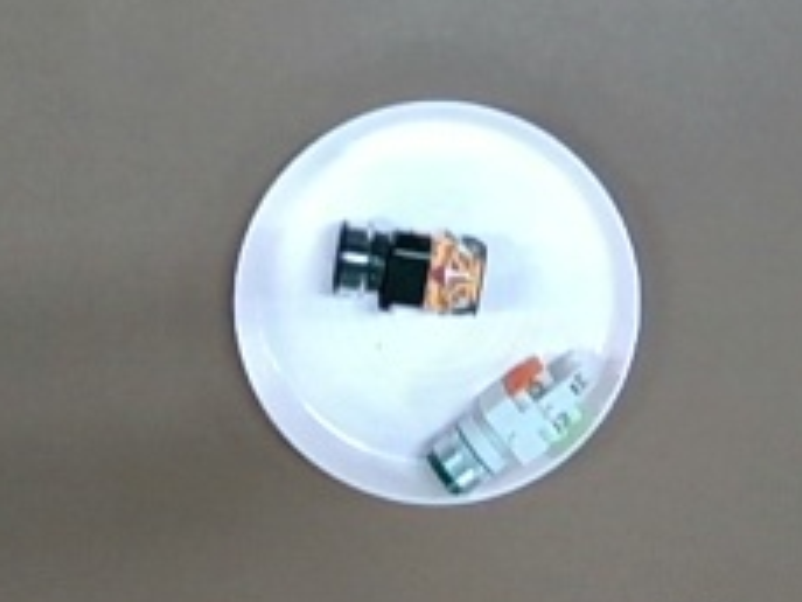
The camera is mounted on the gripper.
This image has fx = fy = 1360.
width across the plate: 7.3 inches
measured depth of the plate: 24.9 inches
